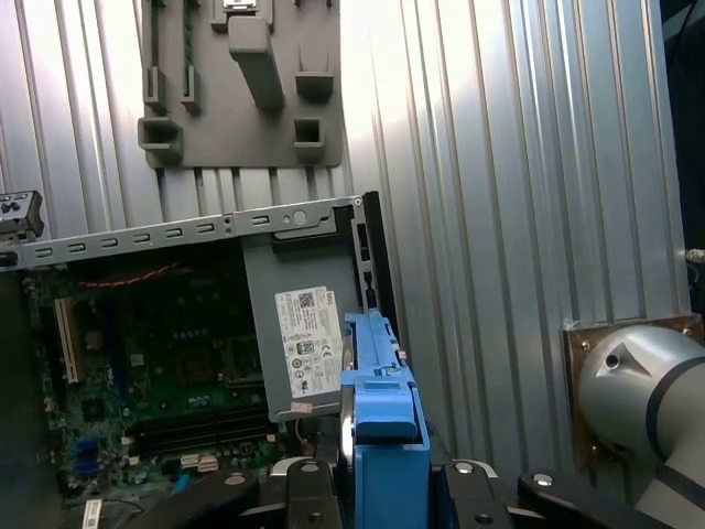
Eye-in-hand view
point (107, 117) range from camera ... 46.2 cm
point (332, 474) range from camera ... 11.0 cm
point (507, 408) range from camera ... 49.4 cm
